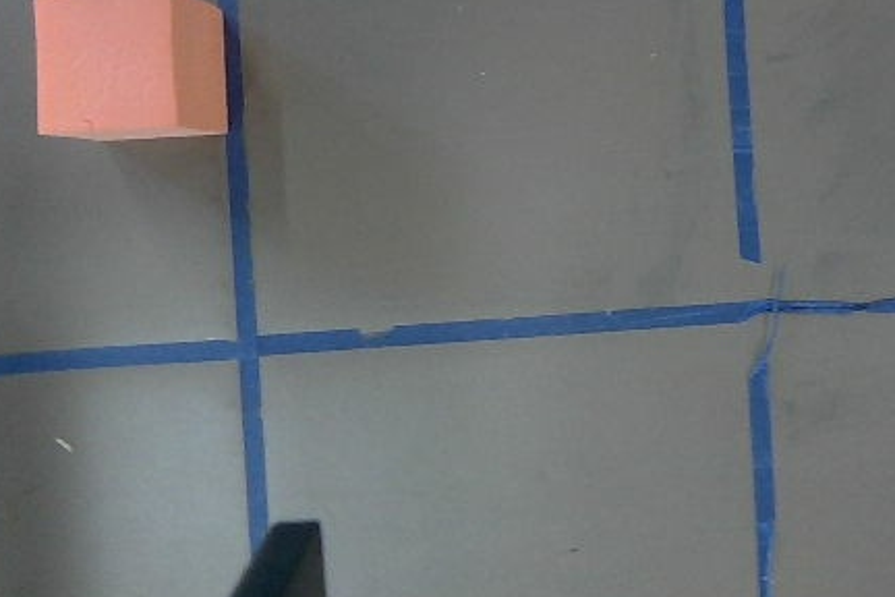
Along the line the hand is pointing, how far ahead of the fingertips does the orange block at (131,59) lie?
Approx. 0.256 m.
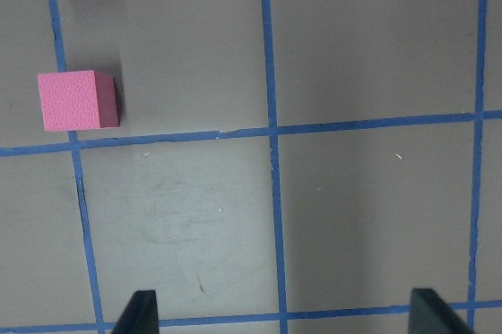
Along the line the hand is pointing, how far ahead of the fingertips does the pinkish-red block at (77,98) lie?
Approx. 0.295 m.
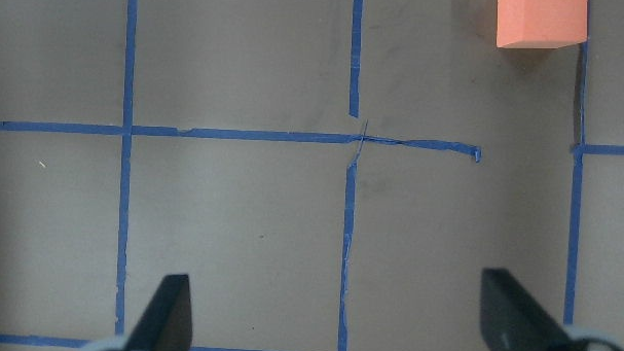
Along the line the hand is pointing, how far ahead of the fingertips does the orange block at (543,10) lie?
Approx. 0.298 m.
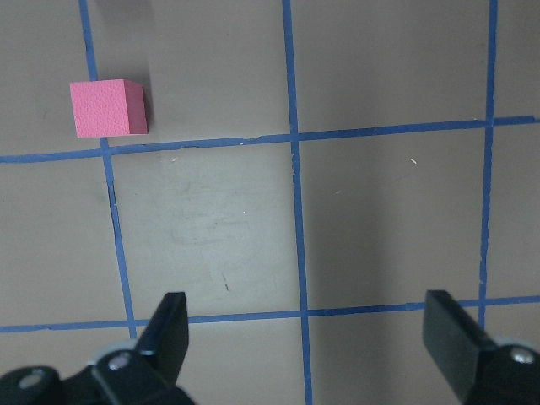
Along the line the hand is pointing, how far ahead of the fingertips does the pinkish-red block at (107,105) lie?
Approx. 0.291 m.
